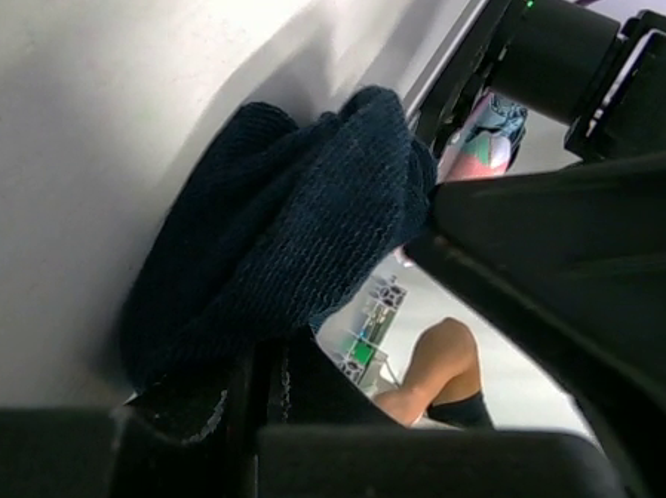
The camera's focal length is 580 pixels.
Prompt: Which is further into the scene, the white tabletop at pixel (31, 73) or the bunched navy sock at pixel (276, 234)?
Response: The bunched navy sock

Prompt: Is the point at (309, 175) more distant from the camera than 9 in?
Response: No

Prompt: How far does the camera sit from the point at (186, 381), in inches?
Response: 3.5 in

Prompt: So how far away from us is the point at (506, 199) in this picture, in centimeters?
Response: 14.4 cm

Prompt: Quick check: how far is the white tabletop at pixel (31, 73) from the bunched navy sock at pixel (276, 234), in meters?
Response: 0.054 m

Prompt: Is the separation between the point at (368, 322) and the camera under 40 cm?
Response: No

